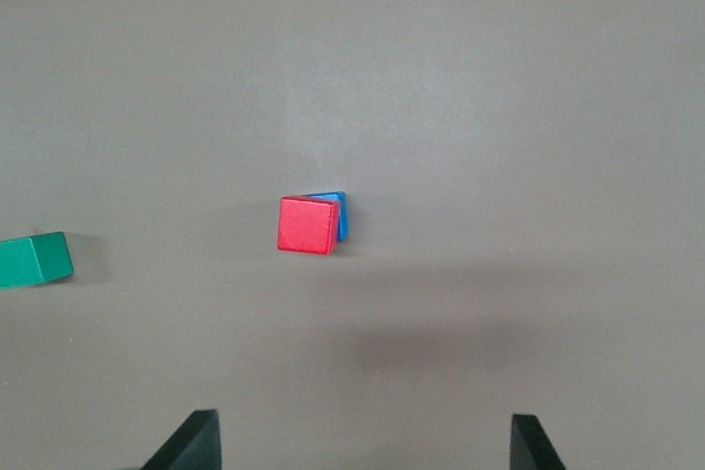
Prompt: Work out how far the blue block seen at (343,228) is from the camera's viewpoint. Report lengths in centimetres. Just the number.
Response: 51.6

Prompt: What side-to-side motion aligns the claw with the red block seen at (310,219), in centimetres?
Response: 7.0 left

Prompt: Give me the side offset to the blue block seen at (343,228), measured from the fingertips. Report lengths in centimetres.
Response: 4.7 left

Prompt: Estimate how much forward motion is left before the fingertips draw level with the red block seen at (310,219). Report lengths in centimetres. Just the number.
Response: 29.6

